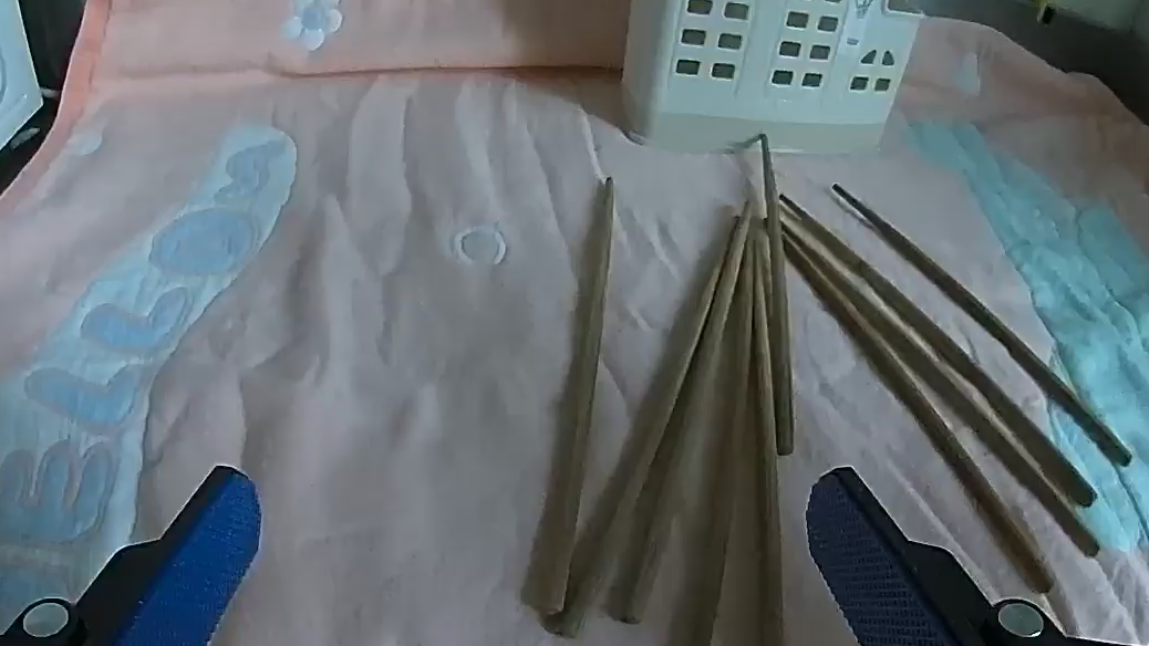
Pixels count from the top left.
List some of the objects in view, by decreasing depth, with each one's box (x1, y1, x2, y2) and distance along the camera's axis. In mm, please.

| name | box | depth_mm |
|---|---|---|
| brown wooden chopstick | [790, 235, 1098, 556] | 271 |
| brown wooden chopstick | [780, 196, 1097, 507] | 241 |
| brown wooden chopstick | [790, 250, 1055, 594] | 203 |
| brown wooden chopstick | [547, 246, 728, 637] | 203 |
| brown wooden chopstick | [525, 178, 615, 615] | 199 |
| brown wooden chopstick | [617, 213, 751, 623] | 195 |

